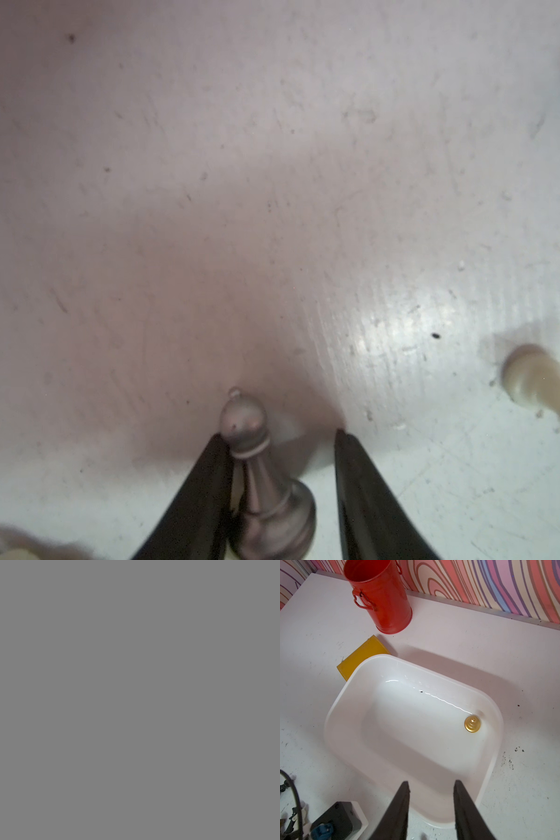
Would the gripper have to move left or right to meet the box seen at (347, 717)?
Left.
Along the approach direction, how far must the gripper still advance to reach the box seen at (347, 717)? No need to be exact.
Roughly 7 inches.
